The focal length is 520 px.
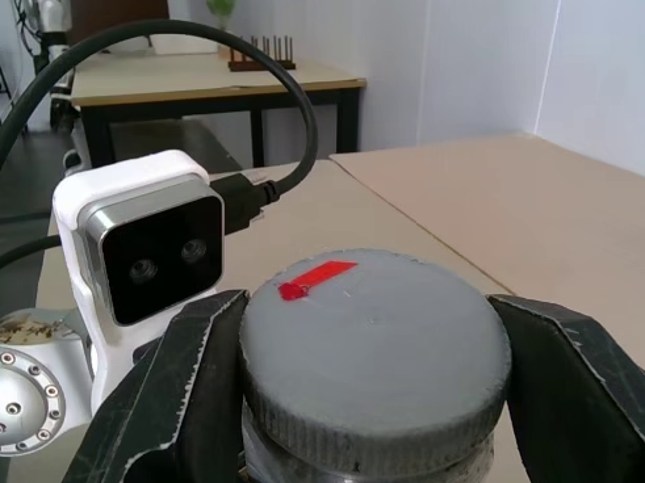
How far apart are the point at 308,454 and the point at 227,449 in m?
0.012

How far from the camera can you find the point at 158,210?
0.490ft

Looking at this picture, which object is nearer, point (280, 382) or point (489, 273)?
point (280, 382)

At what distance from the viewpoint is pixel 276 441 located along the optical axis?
80mm

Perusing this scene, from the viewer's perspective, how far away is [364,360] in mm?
82

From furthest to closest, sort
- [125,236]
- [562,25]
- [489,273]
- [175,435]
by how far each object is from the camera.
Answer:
1. [562,25]
2. [489,273]
3. [125,236]
4. [175,435]

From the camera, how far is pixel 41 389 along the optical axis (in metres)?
0.217

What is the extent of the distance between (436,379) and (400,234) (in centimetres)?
49.7

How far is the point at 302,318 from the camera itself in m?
0.090

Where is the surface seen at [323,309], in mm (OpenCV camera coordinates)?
(0, 12, 92)

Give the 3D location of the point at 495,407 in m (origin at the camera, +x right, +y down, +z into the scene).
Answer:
(0.027, 0.026, 0.079)

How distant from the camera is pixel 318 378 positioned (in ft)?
0.259

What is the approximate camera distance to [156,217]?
149 mm

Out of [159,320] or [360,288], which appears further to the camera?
[159,320]

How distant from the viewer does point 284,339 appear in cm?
8.6

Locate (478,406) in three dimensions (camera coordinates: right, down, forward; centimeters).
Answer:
(2.3, 2.5, 7.6)

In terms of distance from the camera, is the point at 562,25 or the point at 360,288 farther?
the point at 562,25

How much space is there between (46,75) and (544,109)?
906mm

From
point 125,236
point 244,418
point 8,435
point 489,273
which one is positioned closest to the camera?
point 244,418

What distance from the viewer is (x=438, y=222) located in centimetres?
60.1

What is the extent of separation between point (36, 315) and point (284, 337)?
0.631ft

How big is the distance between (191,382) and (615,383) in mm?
54

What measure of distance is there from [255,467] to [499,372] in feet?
0.153
